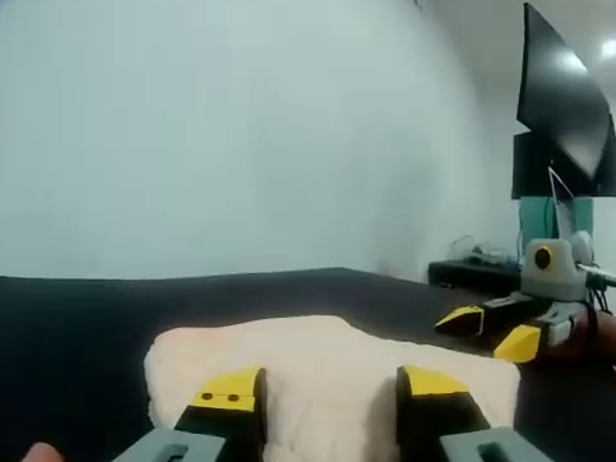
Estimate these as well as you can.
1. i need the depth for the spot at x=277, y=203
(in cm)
Roughly 65cm from the viewpoint.
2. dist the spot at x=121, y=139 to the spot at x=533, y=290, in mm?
Best guess: 665mm.
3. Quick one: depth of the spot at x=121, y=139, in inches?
Estimated at 15in.
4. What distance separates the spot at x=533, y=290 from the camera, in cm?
Roughly 22cm from the viewpoint.
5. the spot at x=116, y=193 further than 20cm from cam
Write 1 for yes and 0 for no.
1
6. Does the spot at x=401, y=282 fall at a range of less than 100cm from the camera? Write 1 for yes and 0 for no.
1
